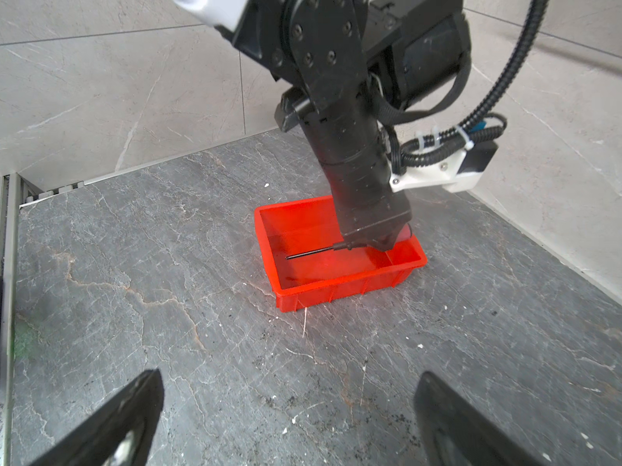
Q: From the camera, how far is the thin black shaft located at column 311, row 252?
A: 15.3 inches.
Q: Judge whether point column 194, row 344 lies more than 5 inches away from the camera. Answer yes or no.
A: Yes.
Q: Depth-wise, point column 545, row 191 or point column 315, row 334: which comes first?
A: Point column 315, row 334.
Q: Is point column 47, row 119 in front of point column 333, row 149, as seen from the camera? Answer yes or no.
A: No.
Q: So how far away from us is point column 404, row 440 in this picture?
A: 10.6 inches.
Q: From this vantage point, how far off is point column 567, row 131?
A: 15.5 inches.
